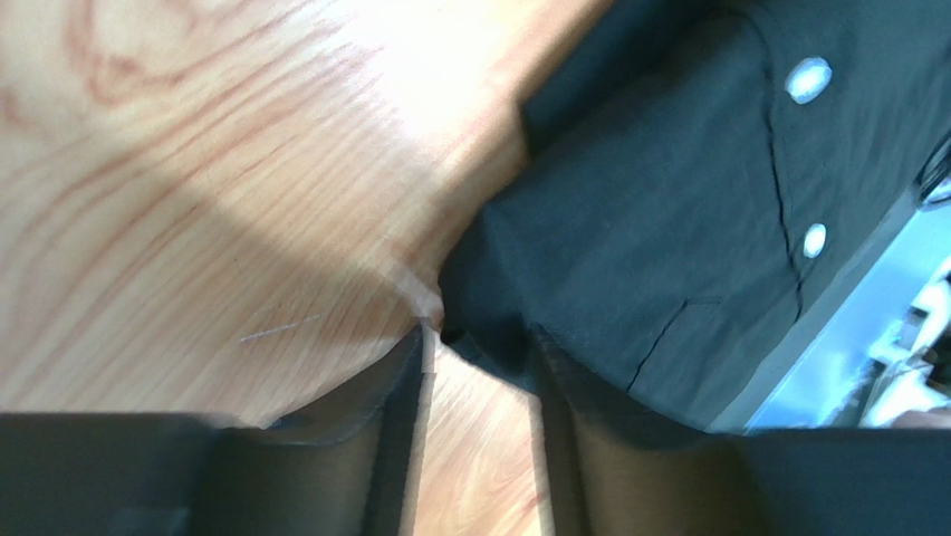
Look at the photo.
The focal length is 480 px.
**If the white button near (810, 77) were pushed sideways toward the image's nearest edge, would it go left or right?
A) left
B) right**
B)

**If a rail moved the gripper sideways until it reached the white button near (810, 77), would it carry the gripper right or left in the camera image?
A) right
B) left**
A)

